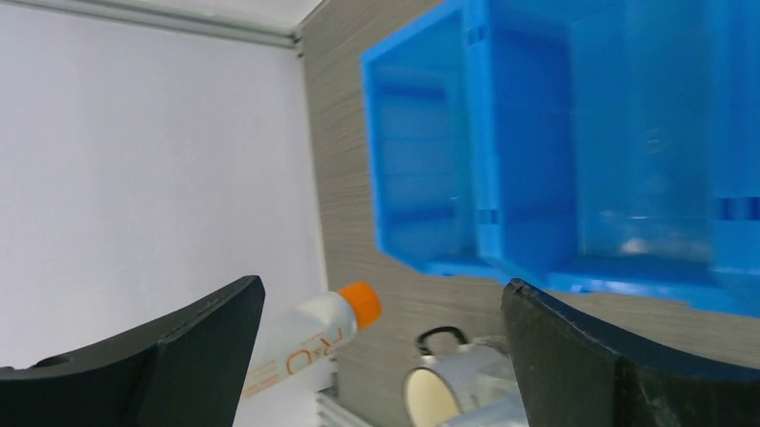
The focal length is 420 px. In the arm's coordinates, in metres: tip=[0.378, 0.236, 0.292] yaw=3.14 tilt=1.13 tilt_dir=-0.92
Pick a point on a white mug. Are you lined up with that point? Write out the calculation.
White mug: at (438, 385)
Where the gripper would land if it went straight down: (664, 243)
Error right in the picture ≈ -0.163 m
Error up in the picture ≈ -0.147 m
Picture right, in the arm's axes = (cos(yaw), sin(yaw)) = (cos(3.14), sin(3.14)) = (-1.000, 0.002)
Picture up, in the arm's axes = (-sin(yaw), cos(yaw)) = (-0.002, -1.000)
Move = error right × picture right + error up × picture up = -0.163 × (-1.000, 0.002) + (-0.147) × (-0.002, -1.000) = (0.163, 0.147) m
Target = tip + move = (0.378, 0.236) + (0.163, 0.147) = (0.541, 0.383) m
Distance to move = √(0.163² + 0.147²) = 0.219 m
Lined up (within 0.02 m)? 0.219 ≥ 0.02, so no
